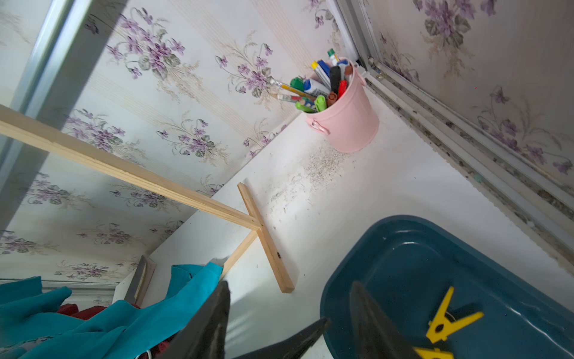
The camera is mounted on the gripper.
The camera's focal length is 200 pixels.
<question>What's the depth to the dark blue tray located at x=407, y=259?</question>
<answer>It's about 251 millimeters away.</answer>
<question>Do I correct left or right to get aligned with the dark blue tray?</question>
<answer>Right, I think.</answer>
